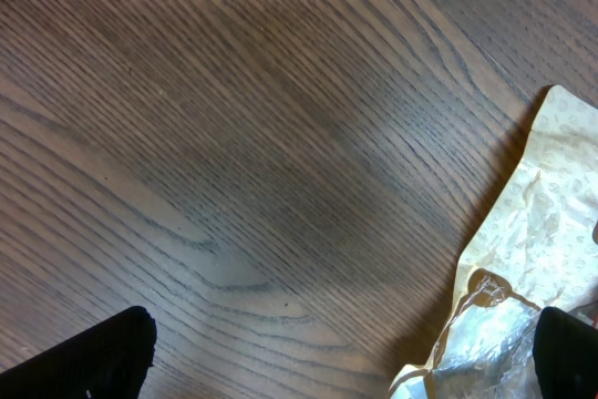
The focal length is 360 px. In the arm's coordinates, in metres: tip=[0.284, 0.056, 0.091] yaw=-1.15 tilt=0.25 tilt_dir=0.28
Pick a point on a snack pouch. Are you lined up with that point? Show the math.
Snack pouch: at (589, 216)
Going straight down, the gripper lands at: (329, 225)
Error right in the image ≈ 0.123 m
Error up in the image ≈ 0.012 m
Image right, in the arm's axes = (cos(yaw), sin(yaw)) = (cos(-1.15), sin(-1.15)) = (0.408, -0.913)
Image up, in the arm's axes = (-sin(yaw), cos(yaw)) = (0.913, 0.408)
Move = error right × image right + error up × image up = 0.123 × (0.408, -0.913) + 0.012 × (0.913, 0.408) = (0.061, -0.107) m
Goal = tip + move = (0.284, 0.056) + (0.061, -0.107) = (0.345, -0.051) m
Length of the move = √(0.061² + (-0.107)²) = 0.123 m
Lined up (within 0.02 m)? 0.123 ≥ 0.02, so no
